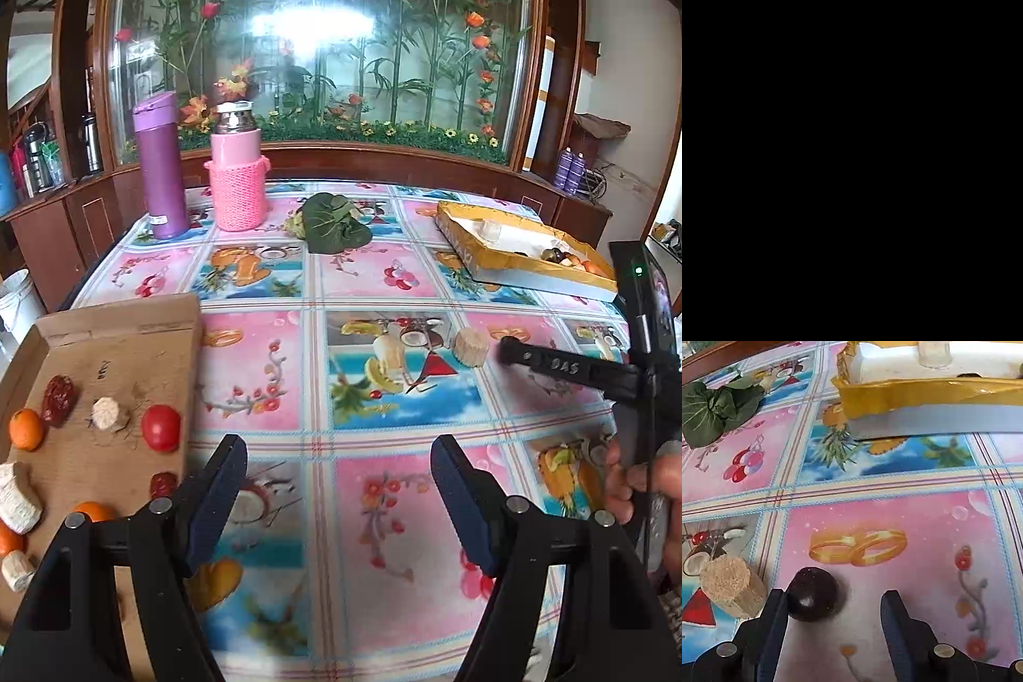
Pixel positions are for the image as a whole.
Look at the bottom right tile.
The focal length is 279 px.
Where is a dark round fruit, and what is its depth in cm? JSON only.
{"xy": [813, 594], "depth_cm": 12.3}
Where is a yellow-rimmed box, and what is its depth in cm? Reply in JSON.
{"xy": [986, 396], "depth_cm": 14.9}
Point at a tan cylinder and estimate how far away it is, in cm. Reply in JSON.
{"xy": [732, 585], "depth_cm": 13.2}
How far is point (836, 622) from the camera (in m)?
0.129
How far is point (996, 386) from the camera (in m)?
0.141
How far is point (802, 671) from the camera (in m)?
0.118
